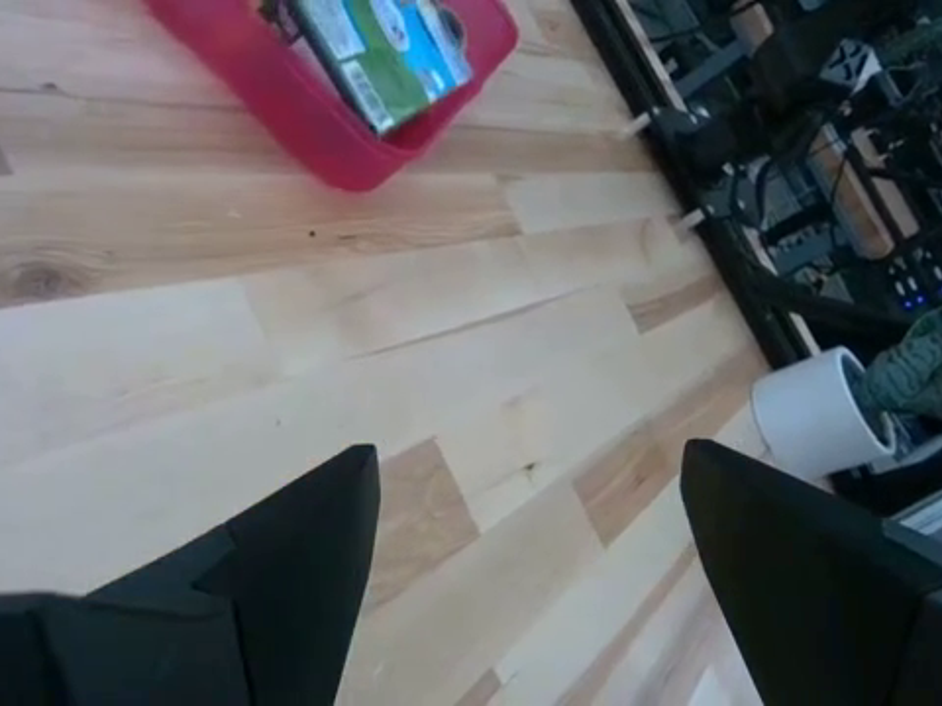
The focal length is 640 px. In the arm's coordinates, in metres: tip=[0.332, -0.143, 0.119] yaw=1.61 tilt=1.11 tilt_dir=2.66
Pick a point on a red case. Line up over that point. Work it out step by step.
Red case: at (316, 128)
Going straight down, the gripper lands at: (206, 581)
Offset right in the picture ≈ -0.002 m
Offset up in the picture ≈ 0.179 m
Picture right, in the arm's axes = (cos(yaw), sin(yaw)) = (cos(1.61), sin(1.61)) = (-0.039, 0.999)
Picture up, in the arm's axes = (-sin(yaw), cos(yaw)) = (-0.999, -0.039)
Move = offset right · picture right + offset up · picture up = -0.002 · (-0.039, 0.999) + 0.179 · (-0.999, -0.039) = (-0.179, -0.009) m
Goal = tip + move = (0.332, -0.143) + (-0.179, -0.009) = (0.153, -0.152) m
Distance to move = √((-0.179)² + (-0.009)²) = 0.179 m
Lined up already (within 0.02 m)? 0.179 ≥ 0.02, so no
